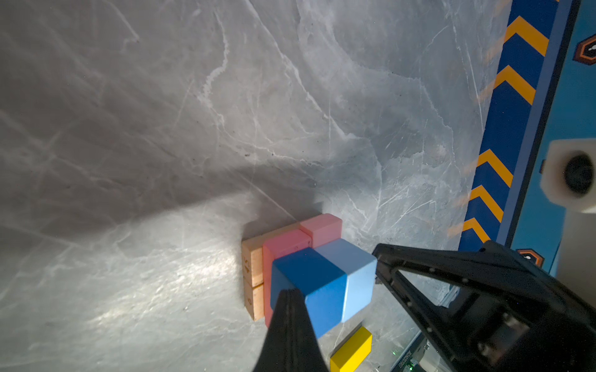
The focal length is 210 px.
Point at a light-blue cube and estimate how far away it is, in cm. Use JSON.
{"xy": [357, 262], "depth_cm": 12.4}
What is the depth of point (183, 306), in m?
0.12
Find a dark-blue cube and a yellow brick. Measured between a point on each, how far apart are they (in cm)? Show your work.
Dark-blue cube: at (303, 270), depth ≈ 11.3 cm
Yellow brick: at (352, 353), depth ≈ 24.5 cm
Offset in the image plane ≈ 15.8 cm
Depth offset = 24.5 − 11.3 = 13.2 cm
Total distance = √(offset in the image plane² + depth offset²) = √(15.8² + 13.2²) = 20.6 cm
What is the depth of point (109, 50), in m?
0.08
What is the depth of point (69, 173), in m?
0.08
